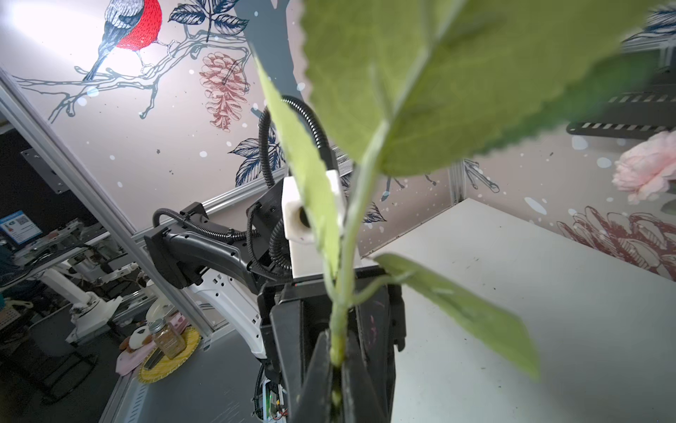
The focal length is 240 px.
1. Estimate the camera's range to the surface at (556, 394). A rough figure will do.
0.40 metres
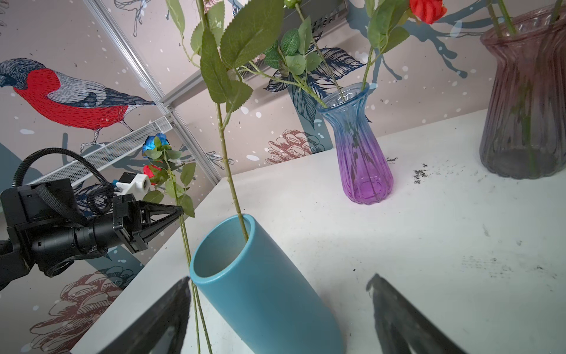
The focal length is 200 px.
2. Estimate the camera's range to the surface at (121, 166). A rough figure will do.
0.73 metres
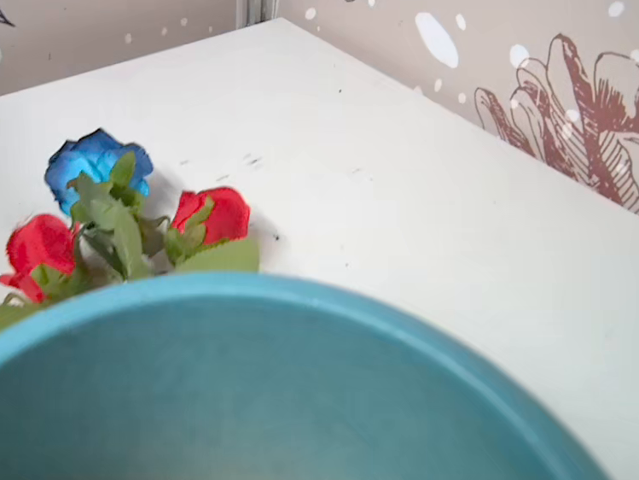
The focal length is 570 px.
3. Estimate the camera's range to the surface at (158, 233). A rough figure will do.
0.37 metres
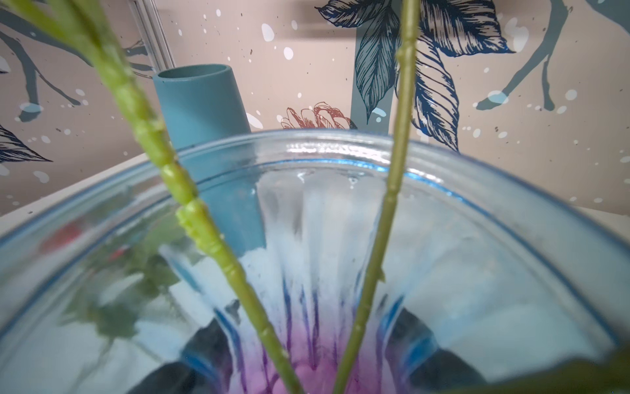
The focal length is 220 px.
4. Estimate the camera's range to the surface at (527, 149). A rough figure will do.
0.38 metres
